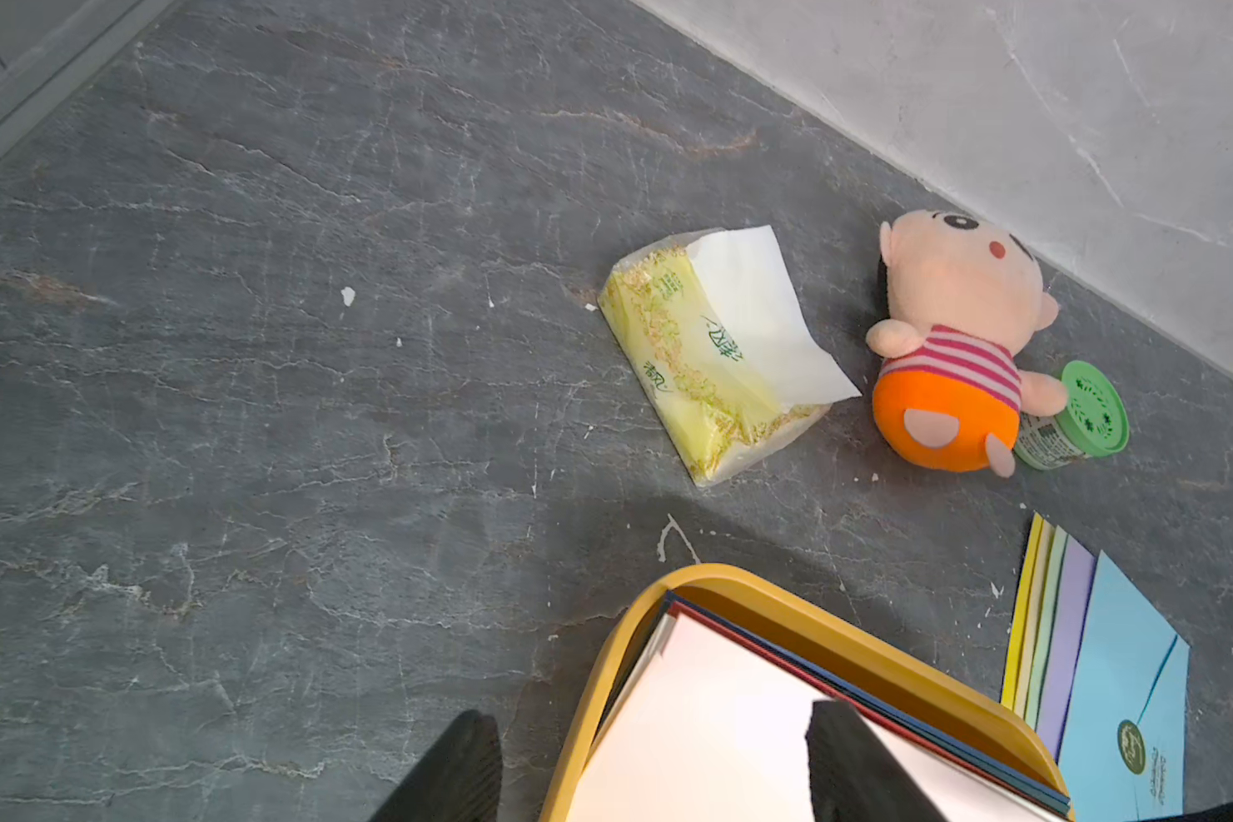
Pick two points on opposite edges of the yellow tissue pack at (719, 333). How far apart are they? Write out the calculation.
True span: about 12.8 cm
Opposite edges: (669, 238), (780, 446)
Span in pixels = sqrt((780 - 669)^2 + (446 - 238)^2) = 236 px
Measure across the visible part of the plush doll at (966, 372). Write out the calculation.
True span: about 15.4 cm
Opposite edges: (956, 471), (982, 223)
Span in pixels = sqrt((982 - 956)^2 + (471 - 223)^2) = 249 px
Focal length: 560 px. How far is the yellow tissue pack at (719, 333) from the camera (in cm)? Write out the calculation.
Depth = focal length * true span / span in pixels = 560 * 12.8 / 236 = 30.4 cm
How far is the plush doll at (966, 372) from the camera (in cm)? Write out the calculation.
Depth = focal length * true span / span in pixels = 560 * 15.4 / 249 = 34.6 cm
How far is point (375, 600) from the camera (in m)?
0.250
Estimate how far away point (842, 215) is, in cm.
45.9
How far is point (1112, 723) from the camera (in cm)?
37.5
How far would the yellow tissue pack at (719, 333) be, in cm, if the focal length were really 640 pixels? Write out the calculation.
Depth = focal length * true span / span in pixels = 640 * 12.8 / 236 = 34.7 cm
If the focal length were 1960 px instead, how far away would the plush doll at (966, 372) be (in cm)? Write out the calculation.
Depth = focal length * true span / span in pixels = 1960 * 15.4 / 249 = 121.2 cm
